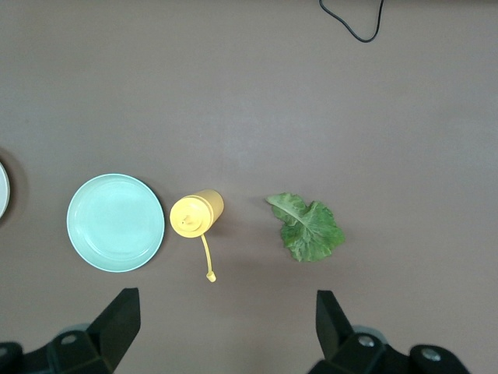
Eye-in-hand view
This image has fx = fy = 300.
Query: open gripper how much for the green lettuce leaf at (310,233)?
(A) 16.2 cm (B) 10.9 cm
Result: (B)
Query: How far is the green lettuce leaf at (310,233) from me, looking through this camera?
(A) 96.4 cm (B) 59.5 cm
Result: (B)
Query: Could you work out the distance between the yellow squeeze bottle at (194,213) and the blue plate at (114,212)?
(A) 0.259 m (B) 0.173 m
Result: (A)
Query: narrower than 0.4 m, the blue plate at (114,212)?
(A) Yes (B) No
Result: (A)
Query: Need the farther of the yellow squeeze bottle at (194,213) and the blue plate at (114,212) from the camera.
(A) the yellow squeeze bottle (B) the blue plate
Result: (B)
